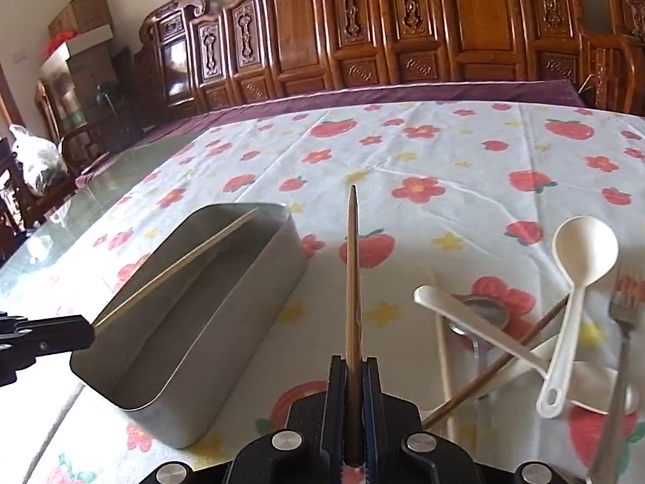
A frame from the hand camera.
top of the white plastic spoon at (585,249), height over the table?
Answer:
0.021 m.
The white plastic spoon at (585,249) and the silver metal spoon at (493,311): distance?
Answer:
0.102 m.
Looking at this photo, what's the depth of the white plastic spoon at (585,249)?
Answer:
0.256 m.
